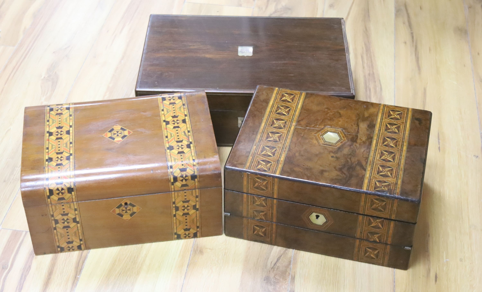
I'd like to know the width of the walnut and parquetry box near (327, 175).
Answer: 0.30 m
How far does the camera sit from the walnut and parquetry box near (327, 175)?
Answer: 1.23 m
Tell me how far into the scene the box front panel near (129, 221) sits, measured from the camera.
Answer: 1.29 m
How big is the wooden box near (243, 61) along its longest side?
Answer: 0.37 m
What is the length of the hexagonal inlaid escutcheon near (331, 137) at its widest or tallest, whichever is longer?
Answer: 0.05 m
